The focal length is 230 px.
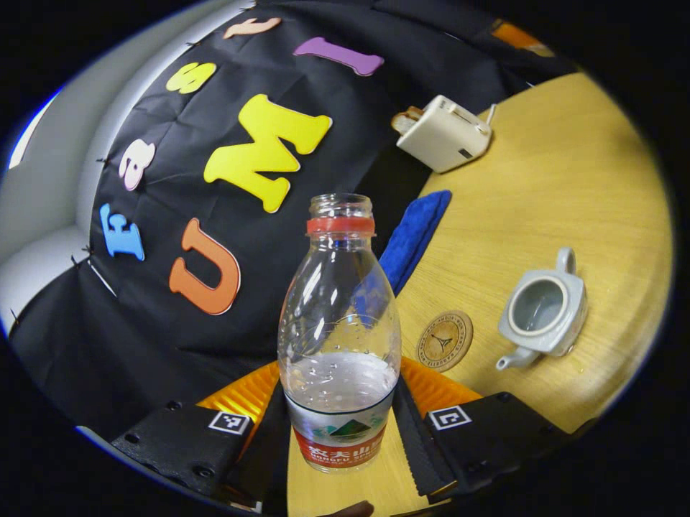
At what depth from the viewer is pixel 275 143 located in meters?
0.541

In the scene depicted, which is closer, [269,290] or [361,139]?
[361,139]

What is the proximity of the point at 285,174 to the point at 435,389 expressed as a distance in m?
0.615

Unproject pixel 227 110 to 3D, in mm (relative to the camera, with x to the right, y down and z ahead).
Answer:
(-375, -546, 511)

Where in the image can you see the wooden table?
(529, 187)

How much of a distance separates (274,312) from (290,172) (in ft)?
1.498

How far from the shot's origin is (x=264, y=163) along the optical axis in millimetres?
552

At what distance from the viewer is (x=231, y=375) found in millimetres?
652

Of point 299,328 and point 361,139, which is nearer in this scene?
point 299,328

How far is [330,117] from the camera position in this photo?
52.3 cm

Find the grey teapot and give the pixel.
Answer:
[547, 312]

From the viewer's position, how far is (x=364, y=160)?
554 mm

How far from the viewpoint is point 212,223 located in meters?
0.598

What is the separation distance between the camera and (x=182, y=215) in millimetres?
598

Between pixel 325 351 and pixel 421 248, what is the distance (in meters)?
0.443

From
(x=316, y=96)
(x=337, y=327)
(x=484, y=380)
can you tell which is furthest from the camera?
(x=316, y=96)

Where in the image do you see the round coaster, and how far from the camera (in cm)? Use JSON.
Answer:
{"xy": [445, 340], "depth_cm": 26.5}

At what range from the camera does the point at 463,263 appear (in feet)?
1.092

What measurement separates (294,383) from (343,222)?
77 millimetres

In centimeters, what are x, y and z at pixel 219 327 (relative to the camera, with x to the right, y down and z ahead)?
(-41.3, 25.6, 63.8)

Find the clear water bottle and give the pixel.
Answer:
(340,316)
